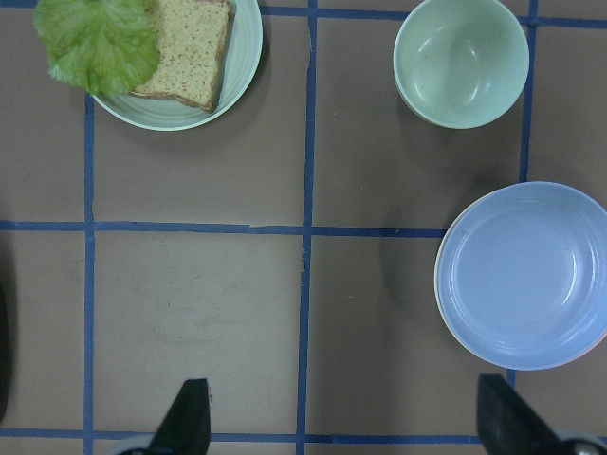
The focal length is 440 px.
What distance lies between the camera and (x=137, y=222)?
1.594 ft

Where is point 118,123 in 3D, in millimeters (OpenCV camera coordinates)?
(-208, -113, 481)

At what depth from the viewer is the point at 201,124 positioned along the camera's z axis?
0.465m

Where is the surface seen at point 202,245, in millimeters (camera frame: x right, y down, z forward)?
(-117, 21, 488)

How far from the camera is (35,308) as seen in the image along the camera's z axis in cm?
48.8

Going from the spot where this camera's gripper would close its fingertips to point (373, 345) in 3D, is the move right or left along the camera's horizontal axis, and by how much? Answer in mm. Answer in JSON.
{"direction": "right", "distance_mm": 63}

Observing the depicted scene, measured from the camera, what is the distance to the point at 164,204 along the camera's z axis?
1.592ft

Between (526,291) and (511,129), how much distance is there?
183mm

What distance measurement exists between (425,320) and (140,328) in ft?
1.053

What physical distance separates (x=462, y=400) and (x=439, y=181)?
25.4 centimetres

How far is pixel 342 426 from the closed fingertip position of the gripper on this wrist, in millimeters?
383

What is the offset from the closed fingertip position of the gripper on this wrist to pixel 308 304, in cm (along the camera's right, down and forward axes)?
(-1.1, 2.9, 33.3)

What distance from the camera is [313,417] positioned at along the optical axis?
1.643 feet

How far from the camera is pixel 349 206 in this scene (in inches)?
19.28

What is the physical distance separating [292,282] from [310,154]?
14.3 centimetres

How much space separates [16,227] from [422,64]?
1.576 feet

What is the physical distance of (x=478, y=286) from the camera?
1.613 ft

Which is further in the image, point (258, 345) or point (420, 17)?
point (258, 345)

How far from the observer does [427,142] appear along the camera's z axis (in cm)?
49.0

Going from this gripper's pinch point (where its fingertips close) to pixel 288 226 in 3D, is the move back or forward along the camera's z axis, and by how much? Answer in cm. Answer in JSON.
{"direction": "forward", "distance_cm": 32.8}

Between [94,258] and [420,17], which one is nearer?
[420,17]

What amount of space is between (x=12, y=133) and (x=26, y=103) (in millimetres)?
35

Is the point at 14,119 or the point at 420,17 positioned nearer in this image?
the point at 420,17

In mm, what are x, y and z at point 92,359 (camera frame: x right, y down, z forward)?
(-242, 150, 492)

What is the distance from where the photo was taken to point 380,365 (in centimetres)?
50.0
